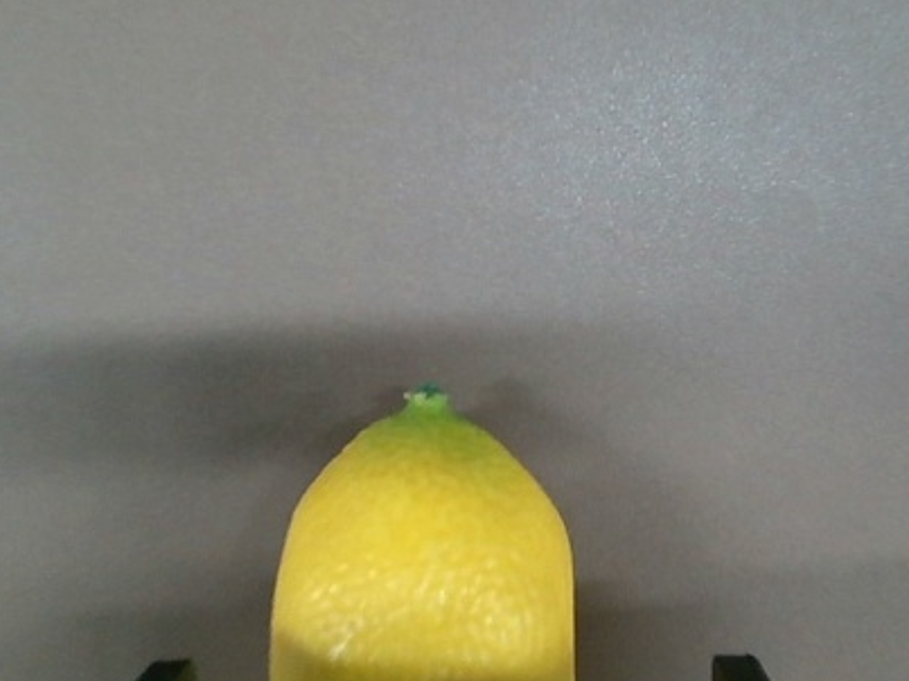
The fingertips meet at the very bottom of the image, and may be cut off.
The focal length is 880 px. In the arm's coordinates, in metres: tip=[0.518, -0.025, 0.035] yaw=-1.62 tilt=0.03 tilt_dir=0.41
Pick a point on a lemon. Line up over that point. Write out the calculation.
Lemon: at (425, 641)
Going straight down, the gripper lands at: (457, 670)
Gap right in the picture: about -0.004 m
Gap up in the picture: about 0.013 m
Picture right, in the arm's axes = (cos(yaw), sin(yaw)) = (cos(-1.62), sin(-1.62)) = (-0.049, -0.999)
Picture up, in the arm's axes = (-sin(yaw), cos(yaw)) = (0.999, -0.049)
Move = gap right * picture right + gap up * picture up = -0.004 * (-0.049, -0.999) + 0.013 * (0.999, -0.049) = (0.013, 0.003) m
Target = tip + move = (0.518, -0.025) + (0.013, 0.003) = (0.531, -0.022) m
Length of the move = sqrt(0.013^2 + 0.003^2) = 0.013 m
Lined up before the move (within 0.02 m)? 0.013 < 0.02, so yes
